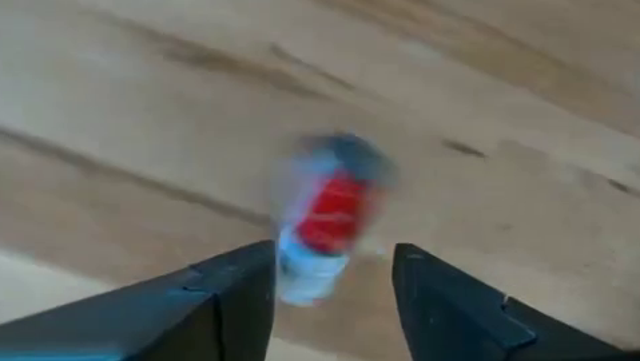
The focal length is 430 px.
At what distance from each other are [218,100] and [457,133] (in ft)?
0.195

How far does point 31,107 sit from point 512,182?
0.412 feet

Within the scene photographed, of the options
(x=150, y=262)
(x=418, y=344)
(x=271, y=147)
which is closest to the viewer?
(x=418, y=344)

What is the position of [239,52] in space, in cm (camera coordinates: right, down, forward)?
(-1.8, -2.9, 9.9)

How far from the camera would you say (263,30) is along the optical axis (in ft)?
0.316

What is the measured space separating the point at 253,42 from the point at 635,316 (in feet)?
0.488

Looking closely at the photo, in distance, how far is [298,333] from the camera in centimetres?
15.1

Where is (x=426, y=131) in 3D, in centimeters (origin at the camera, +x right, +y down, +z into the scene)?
(2.6, -1.2, 11.0)

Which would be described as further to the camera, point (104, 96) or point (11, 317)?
point (11, 317)

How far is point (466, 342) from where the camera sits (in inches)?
2.81

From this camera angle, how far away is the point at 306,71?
0.102m

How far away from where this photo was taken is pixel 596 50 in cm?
10.0

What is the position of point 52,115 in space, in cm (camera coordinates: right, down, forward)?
(-6.8, -1.6, 10.7)

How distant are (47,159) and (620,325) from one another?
0.608 ft

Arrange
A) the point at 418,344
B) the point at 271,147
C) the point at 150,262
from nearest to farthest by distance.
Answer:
the point at 418,344 < the point at 271,147 < the point at 150,262

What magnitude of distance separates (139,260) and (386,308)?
0.265 feet

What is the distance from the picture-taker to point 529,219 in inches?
4.93

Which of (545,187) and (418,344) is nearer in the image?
(418,344)

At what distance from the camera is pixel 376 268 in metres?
0.134

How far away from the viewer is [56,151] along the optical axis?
4.41 inches

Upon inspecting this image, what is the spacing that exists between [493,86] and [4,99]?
119 mm

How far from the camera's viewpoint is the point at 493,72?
4.02 inches

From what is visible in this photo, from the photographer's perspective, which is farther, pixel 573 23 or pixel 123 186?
pixel 123 186
